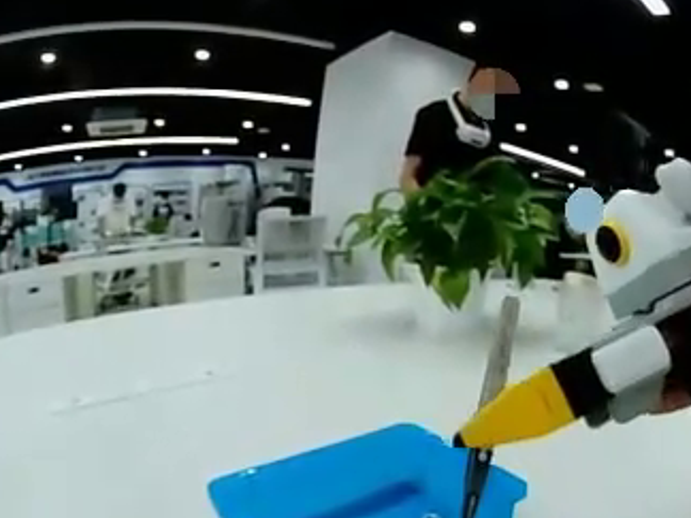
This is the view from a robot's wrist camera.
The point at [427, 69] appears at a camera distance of 3.33 m.
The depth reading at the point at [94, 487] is 0.31 m.
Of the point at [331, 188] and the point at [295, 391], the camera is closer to the point at [295, 391].
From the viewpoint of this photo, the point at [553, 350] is 0.72 m away.
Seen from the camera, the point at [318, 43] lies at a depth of 3.73 m.
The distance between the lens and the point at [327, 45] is 3.76 m.
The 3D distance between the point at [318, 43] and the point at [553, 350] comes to 3.74 m.
